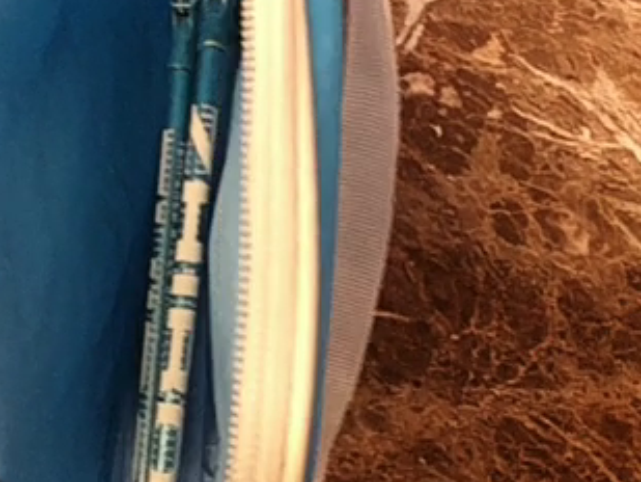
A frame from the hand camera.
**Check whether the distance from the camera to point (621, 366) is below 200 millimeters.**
no

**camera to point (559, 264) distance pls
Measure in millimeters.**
265

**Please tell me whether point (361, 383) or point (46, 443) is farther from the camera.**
point (361, 383)

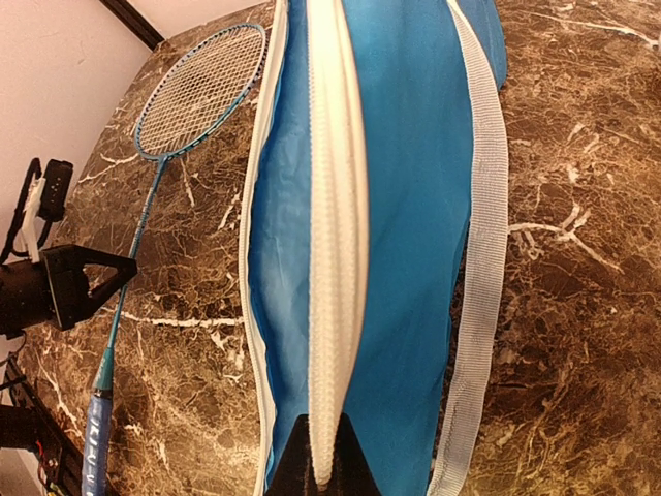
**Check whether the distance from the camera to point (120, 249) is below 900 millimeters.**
yes

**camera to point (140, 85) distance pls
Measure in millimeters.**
564

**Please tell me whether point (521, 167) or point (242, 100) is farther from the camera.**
point (242, 100)

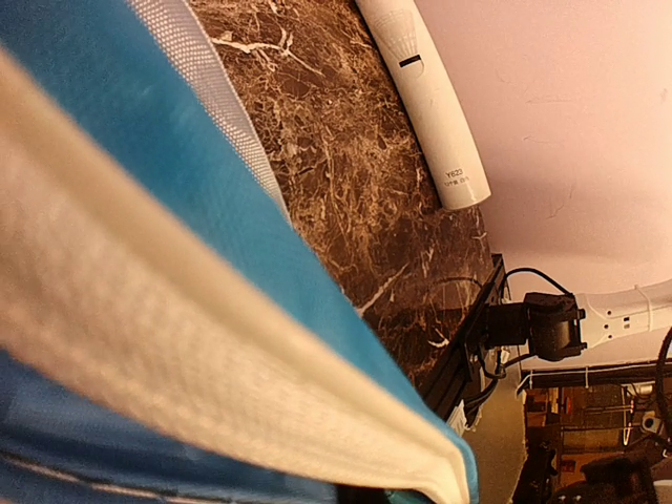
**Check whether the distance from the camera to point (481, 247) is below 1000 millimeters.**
yes

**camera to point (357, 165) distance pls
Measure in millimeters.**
309

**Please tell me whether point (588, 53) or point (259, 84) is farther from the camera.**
point (588, 53)

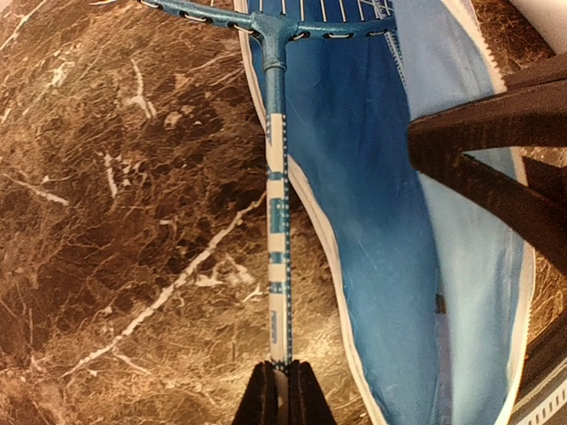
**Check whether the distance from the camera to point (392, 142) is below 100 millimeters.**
no

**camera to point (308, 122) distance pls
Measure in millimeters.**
210

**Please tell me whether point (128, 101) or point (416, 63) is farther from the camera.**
point (128, 101)

